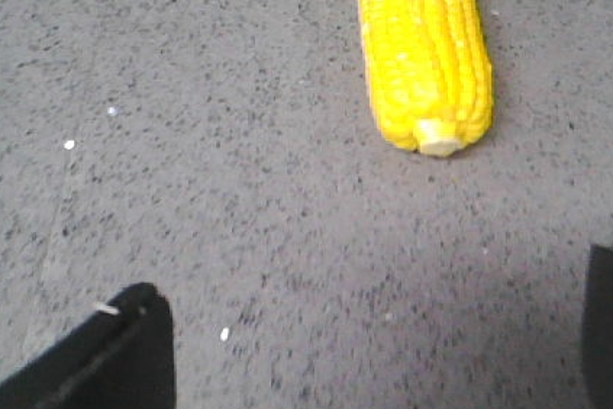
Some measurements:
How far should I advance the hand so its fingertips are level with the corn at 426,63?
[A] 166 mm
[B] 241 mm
[A] 166 mm
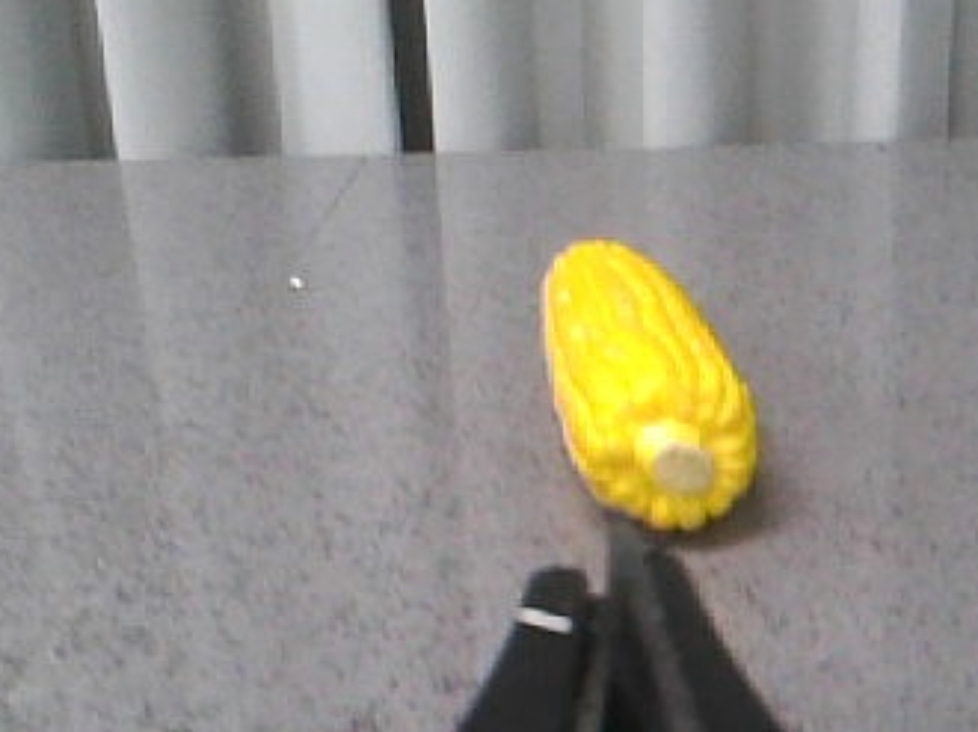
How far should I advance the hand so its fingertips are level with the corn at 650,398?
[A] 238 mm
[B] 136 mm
[A] 238 mm
